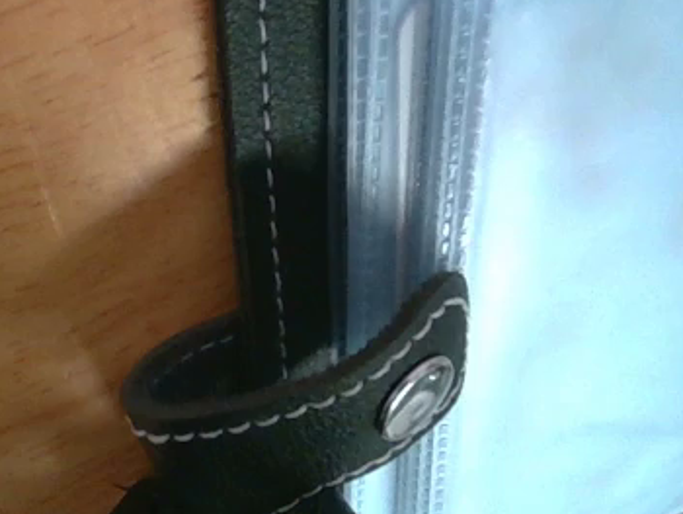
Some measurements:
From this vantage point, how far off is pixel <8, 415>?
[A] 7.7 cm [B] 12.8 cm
[A] 7.7 cm
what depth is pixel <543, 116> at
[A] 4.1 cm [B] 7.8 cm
[B] 7.8 cm
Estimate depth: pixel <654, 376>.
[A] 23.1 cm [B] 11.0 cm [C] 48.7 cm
[B] 11.0 cm
